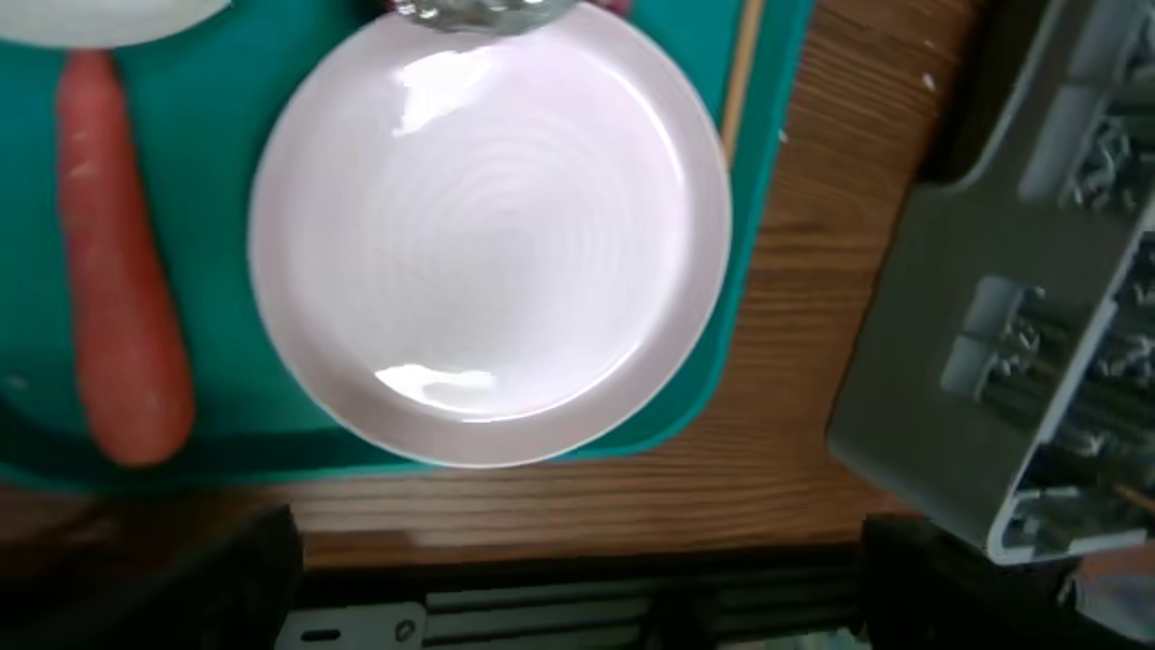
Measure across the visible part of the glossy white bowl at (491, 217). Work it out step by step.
Physical size ~ 18.5 cm
Edge pixels: (249, 253), (730, 223)
Apparent size = sqrt((730 - 249)**2 + (253 - 223)**2) = 482 px
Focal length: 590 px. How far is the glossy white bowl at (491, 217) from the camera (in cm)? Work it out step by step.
Depth = focal length * physical size / apparent size = 590 * 18.5 / 482 = 22.6 cm
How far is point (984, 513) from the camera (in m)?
0.272
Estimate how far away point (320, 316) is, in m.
0.221
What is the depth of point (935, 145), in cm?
30.6
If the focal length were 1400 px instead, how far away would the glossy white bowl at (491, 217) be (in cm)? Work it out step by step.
Depth = focal length * physical size / apparent size = 1400 * 18.5 / 482 = 53.7 cm
